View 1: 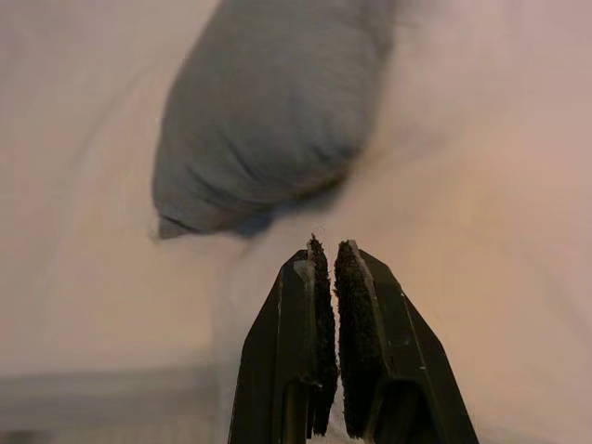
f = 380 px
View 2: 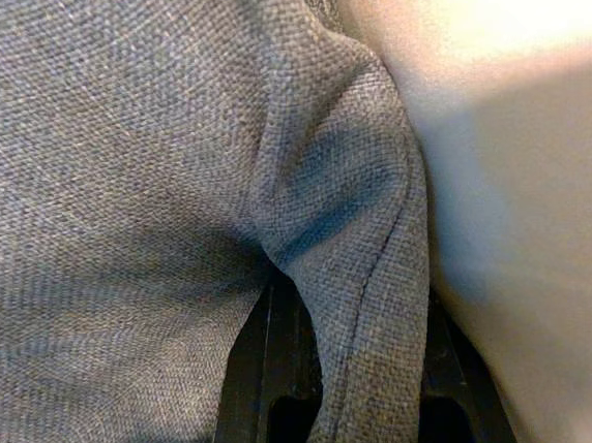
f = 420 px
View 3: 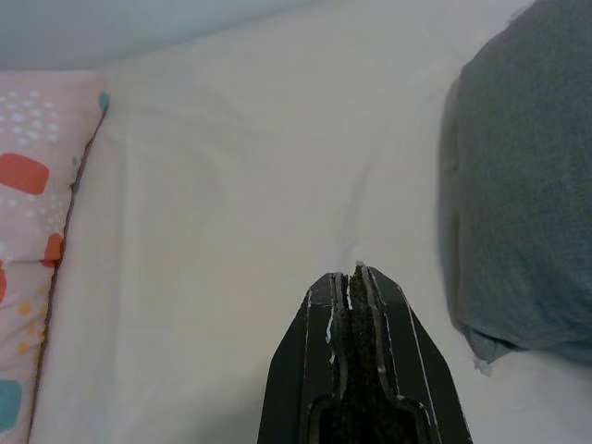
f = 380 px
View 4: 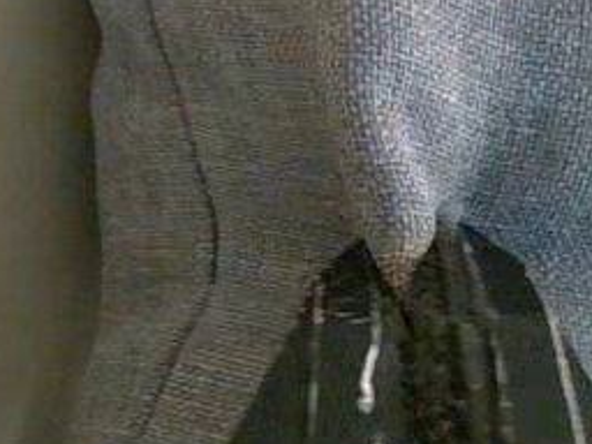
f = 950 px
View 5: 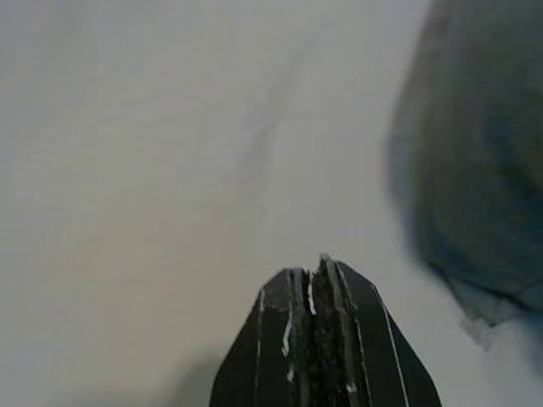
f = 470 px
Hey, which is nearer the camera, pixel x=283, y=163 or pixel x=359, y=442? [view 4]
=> pixel x=359, y=442
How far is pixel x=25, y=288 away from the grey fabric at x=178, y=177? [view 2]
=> 1.2 inches
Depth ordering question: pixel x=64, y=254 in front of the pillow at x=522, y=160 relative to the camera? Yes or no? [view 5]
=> no
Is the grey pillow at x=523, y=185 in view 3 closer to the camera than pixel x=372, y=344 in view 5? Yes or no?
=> no
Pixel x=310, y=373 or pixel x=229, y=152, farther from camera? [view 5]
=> pixel x=229, y=152
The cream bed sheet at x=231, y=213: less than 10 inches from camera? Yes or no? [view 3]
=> no
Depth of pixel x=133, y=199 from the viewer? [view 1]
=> 16.1 inches
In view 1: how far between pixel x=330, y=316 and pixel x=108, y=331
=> 13.2 inches
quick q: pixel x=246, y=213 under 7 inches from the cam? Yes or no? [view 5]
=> no
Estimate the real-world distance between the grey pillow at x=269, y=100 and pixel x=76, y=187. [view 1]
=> 11.7 inches
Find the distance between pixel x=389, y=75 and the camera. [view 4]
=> 3.8 inches
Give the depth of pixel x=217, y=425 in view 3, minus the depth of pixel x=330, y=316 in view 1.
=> 10.5 inches
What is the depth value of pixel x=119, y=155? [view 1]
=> 17.3 inches
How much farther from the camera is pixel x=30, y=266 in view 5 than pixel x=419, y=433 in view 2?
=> 7.5 inches
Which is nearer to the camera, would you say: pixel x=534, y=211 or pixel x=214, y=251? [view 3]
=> pixel x=534, y=211
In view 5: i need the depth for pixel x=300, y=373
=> 2.9 inches
